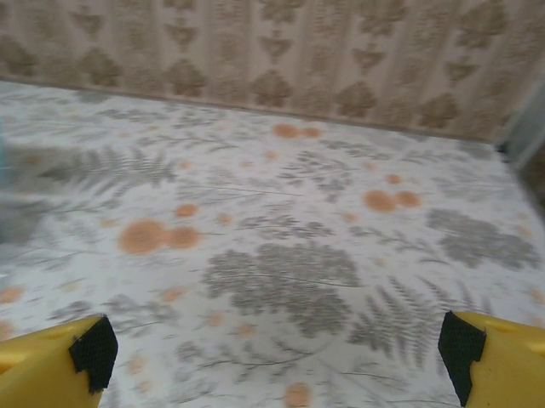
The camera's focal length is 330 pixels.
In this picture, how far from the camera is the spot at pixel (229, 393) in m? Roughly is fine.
0.25
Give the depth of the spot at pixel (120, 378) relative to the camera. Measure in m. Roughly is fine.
0.25
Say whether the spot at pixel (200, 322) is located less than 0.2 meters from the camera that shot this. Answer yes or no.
No
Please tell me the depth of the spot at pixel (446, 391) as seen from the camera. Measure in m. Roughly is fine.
0.27
